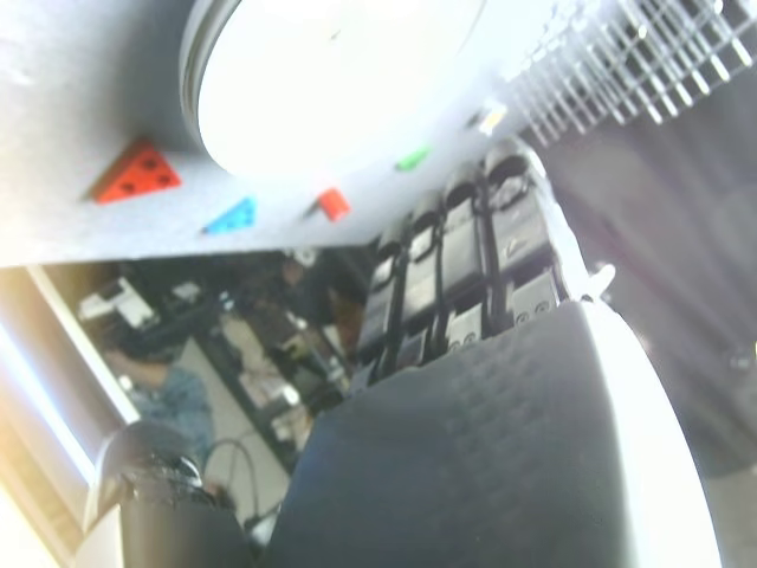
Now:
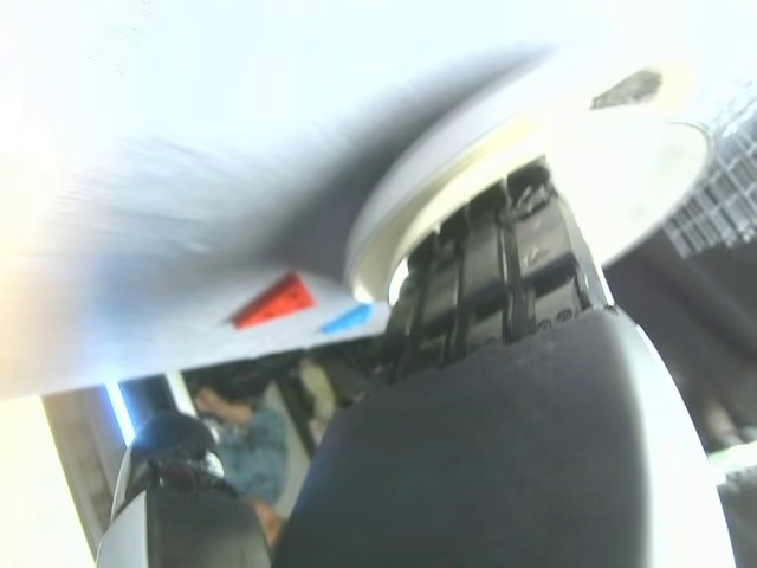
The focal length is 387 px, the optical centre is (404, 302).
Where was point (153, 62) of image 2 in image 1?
out of view
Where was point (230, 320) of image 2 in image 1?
[88, 195]
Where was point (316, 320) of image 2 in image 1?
[194, 214]
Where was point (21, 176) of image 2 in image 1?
out of view
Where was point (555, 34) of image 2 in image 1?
out of view
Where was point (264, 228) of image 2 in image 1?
[92, 66]
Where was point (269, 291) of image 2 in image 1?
[122, 157]
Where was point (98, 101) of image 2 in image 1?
out of view
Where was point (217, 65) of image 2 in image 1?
out of view
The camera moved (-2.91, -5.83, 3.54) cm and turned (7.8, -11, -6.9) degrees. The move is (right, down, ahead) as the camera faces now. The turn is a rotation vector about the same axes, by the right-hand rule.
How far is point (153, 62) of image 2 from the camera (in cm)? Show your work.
In image 1: out of view, so can't triangulate
Estimated depth ≈ 7.8 cm
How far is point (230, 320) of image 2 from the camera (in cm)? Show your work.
In image 1: (88, 195)
Lens distortion: small
Corrected for the turn = (88, 195) rotated by (-7.8, 11, 6.9) degrees = (213, 232)
Disparity in y = 232 - 320 = -88 px
Pixels from centre = 232 - 302 = -70 px
Depth = (focal length × move down - pixels from centre × move ahead) / disparity = (387 × (-5.83) - (-70) × 3.54) / (-88) = (-2256.21 - (-247.8)) / (-88) = -2008.41 / (-88) = 22.8 cm
